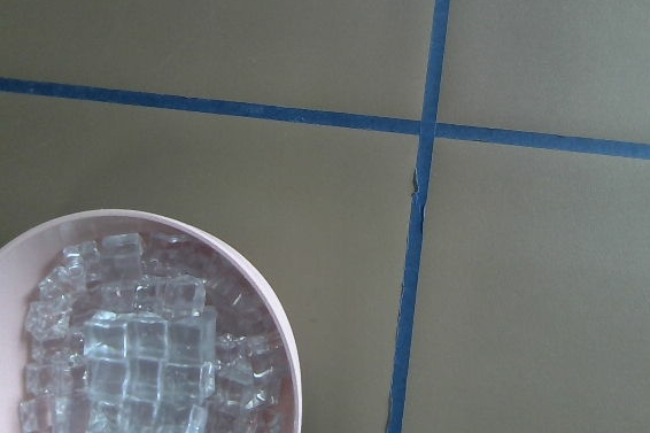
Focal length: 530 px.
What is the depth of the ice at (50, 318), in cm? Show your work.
Physical size: about 2.8 cm
Edges: (26, 322), (69, 316)
Size in the image = sqrt((69 - 26)^2 + (322 - 316)^2) = 43 px
Distance from the camera = focal length * physical size / size in the image = 530 * 2.8 / 43 = 34.5 cm
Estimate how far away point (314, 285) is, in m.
0.368
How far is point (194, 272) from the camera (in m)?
0.324
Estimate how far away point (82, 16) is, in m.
0.391
